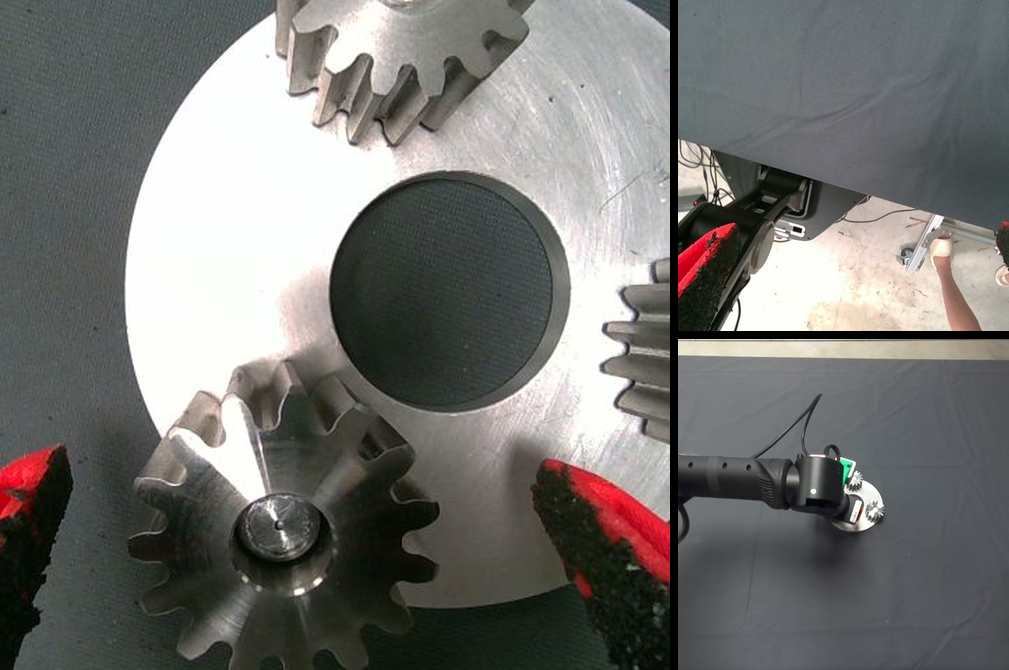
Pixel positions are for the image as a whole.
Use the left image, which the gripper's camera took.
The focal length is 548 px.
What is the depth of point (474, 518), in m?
0.119
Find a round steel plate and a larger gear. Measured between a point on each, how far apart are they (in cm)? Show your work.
Round steel plate: pixel (218, 278), depth ≈ 11.7 cm
Larger gear: pixel (281, 536), depth ≈ 8.9 cm
Difference across the image ≈ 4.7 cm
Depth difference = 11.7 - 8.9 = 2.8 cm
Distance = √(difference across the image² + depth difference²) = √(4.7² + 2.8²) = 5.5 cm
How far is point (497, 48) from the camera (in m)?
0.089
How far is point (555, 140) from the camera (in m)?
0.113
